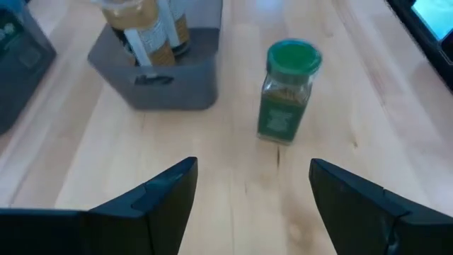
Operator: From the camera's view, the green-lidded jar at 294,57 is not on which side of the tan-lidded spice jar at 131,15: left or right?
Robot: Left
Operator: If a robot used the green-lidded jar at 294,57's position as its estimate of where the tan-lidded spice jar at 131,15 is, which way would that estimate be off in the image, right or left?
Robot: Right
